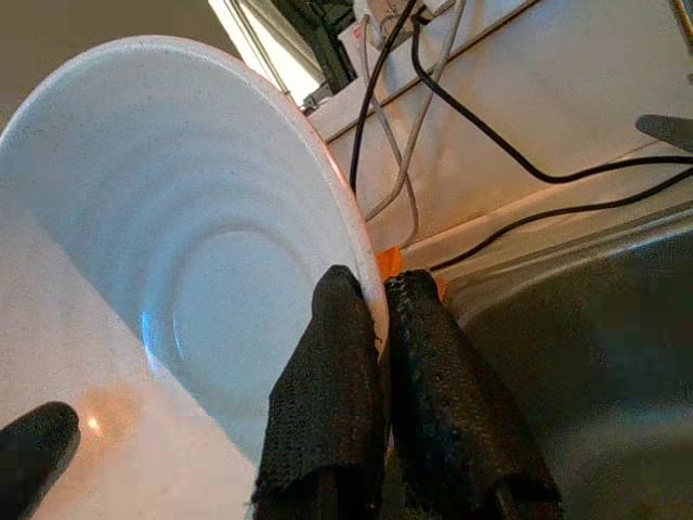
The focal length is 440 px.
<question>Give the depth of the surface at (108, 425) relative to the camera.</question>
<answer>approximately 6.3 inches</answer>
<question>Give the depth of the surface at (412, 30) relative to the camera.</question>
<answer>approximately 16.3 inches</answer>
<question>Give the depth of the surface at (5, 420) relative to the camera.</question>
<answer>approximately 6.0 inches</answer>
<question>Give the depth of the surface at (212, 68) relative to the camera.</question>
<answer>approximately 3.9 inches</answer>
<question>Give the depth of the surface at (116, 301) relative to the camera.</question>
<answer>approximately 6.5 inches</answer>
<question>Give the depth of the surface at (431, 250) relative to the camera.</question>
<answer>approximately 20.6 inches</answer>
